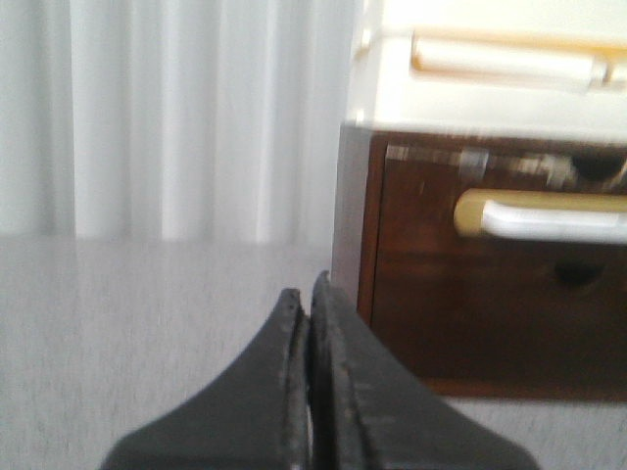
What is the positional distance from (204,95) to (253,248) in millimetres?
260

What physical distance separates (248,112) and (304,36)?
14.7cm

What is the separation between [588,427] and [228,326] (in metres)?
0.331

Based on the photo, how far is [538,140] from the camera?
35.8 cm

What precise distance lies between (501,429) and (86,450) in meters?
0.291

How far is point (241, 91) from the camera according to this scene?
0.769m

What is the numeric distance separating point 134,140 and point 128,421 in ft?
1.736

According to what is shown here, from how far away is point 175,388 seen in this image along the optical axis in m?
0.390

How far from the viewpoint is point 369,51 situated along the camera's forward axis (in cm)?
40.4

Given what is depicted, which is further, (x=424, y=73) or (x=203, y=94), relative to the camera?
(x=203, y=94)

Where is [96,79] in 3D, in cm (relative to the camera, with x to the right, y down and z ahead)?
(-34.0, -20.9, 75.6)

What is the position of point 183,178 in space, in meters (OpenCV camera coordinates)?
(-0.215, -0.057, 0.793)

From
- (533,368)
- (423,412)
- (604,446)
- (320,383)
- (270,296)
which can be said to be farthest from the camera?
(270,296)

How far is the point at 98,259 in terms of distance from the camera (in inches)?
28.11

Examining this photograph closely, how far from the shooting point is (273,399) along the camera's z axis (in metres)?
0.065

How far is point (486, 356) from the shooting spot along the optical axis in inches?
15.33

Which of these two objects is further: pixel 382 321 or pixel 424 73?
pixel 382 321

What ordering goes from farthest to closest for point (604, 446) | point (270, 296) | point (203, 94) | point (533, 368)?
point (203, 94), point (270, 296), point (533, 368), point (604, 446)

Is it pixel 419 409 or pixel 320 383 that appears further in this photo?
pixel 320 383

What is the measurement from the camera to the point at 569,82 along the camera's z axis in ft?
1.161

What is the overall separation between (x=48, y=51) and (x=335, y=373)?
0.838 meters

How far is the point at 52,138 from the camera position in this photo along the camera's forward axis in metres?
0.775

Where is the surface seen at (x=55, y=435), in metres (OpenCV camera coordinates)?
(-0.176, 0.151, 0.329)
